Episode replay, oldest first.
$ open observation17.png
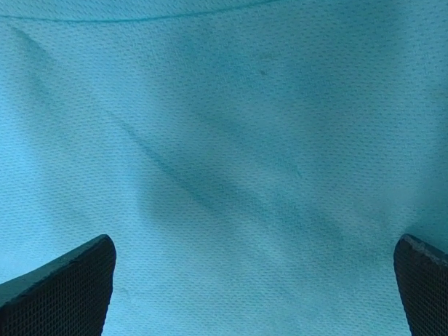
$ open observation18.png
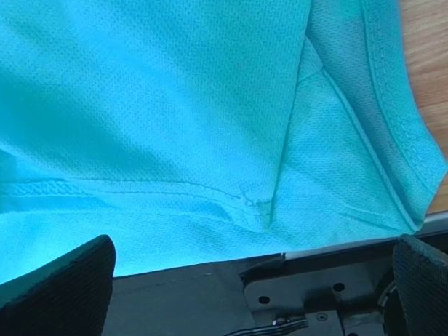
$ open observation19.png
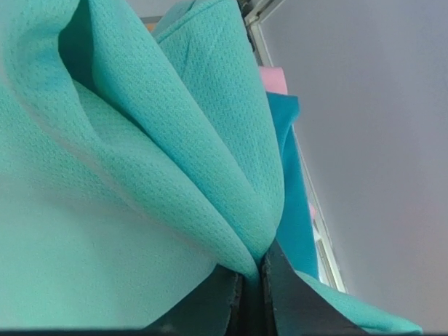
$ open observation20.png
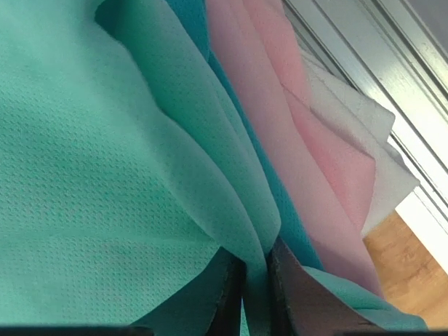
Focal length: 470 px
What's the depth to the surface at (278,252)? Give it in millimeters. 123 mm
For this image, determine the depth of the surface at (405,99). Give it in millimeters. 222 mm
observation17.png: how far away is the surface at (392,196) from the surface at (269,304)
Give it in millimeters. 60 mm
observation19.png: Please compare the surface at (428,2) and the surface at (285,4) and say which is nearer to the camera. the surface at (428,2)
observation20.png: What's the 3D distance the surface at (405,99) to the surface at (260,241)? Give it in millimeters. 129 mm
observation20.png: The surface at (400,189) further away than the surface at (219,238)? yes
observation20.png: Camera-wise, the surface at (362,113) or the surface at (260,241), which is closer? the surface at (260,241)
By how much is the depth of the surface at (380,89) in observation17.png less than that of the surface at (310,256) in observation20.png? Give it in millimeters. 28 mm
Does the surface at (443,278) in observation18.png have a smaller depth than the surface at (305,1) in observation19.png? yes
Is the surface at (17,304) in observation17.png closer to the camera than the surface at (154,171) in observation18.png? yes
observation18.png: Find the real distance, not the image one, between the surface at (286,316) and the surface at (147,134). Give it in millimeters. 131 mm
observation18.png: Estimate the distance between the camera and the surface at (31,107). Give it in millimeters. 208 mm
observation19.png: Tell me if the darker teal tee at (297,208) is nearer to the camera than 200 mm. no
